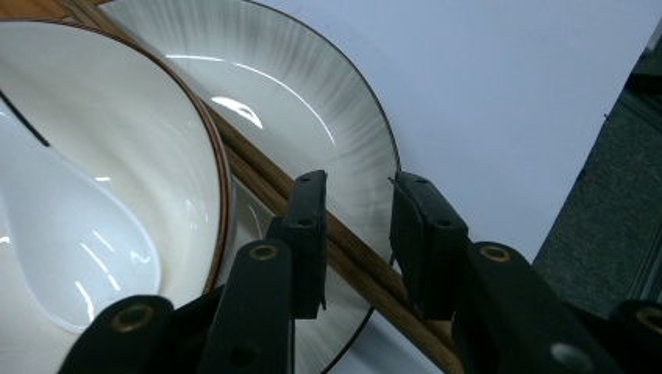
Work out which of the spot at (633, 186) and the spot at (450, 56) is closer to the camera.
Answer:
The nearer one is the spot at (450, 56).
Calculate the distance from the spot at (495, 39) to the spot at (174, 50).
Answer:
It comes to 17.5cm.
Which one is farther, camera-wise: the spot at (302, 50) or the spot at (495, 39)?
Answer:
It's the spot at (495, 39).
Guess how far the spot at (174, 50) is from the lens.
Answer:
Around 16.1cm.
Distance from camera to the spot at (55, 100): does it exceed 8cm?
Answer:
yep
